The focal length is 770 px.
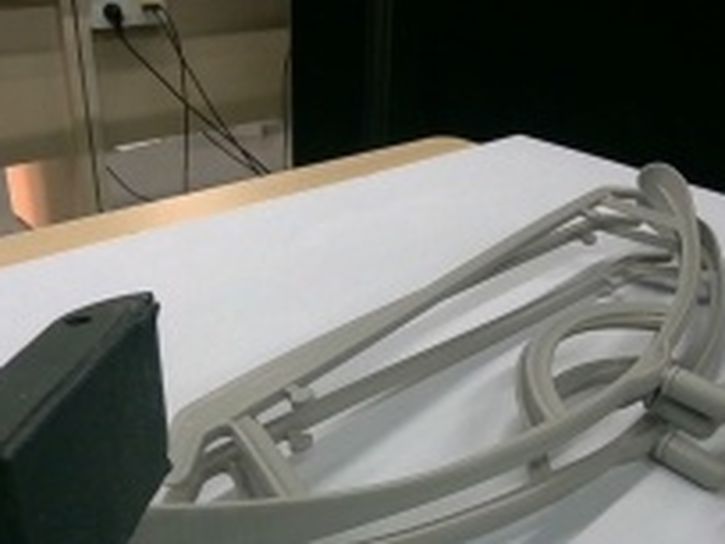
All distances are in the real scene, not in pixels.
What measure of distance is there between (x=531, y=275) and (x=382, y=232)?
10.7 centimetres

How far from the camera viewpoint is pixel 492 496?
0.29 meters

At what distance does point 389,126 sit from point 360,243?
0.92 metres

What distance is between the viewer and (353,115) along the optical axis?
57.55 inches

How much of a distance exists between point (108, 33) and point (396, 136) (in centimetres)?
65.6

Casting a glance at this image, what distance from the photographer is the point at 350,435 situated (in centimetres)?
32.2

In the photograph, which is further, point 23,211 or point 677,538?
point 23,211

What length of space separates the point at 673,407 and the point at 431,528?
0.12 meters

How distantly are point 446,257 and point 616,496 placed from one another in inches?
8.77

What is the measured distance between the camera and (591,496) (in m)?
0.29

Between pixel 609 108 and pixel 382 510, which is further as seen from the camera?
pixel 609 108

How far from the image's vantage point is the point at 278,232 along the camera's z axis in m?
0.51

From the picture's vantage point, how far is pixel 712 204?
1.907 feet

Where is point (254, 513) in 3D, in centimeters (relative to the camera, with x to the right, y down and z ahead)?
(-3.0, 6.8, 21.7)

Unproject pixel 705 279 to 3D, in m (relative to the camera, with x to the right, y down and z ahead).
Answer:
(0.192, 0.004, 0.423)

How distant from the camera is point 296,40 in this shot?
1454mm

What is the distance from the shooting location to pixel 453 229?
1.752ft

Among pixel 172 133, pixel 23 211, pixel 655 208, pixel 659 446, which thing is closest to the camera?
pixel 659 446

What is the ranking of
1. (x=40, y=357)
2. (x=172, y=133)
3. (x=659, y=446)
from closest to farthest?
(x=40, y=357) → (x=659, y=446) → (x=172, y=133)

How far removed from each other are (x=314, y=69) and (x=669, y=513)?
1284 mm

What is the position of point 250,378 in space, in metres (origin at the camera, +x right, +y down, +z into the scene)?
(-0.042, 0.041, 0.296)

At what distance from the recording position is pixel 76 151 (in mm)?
1666
